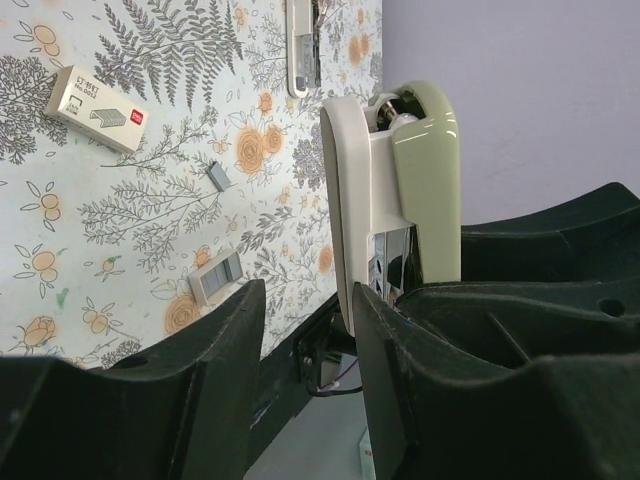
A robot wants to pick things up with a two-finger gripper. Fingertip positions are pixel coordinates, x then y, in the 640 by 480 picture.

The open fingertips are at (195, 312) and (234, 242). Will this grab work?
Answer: Yes

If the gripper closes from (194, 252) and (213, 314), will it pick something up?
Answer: Yes

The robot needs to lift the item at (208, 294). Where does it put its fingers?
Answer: [[206, 250], [222, 302]]

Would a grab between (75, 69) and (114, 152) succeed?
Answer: No

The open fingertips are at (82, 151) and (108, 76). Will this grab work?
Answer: Yes

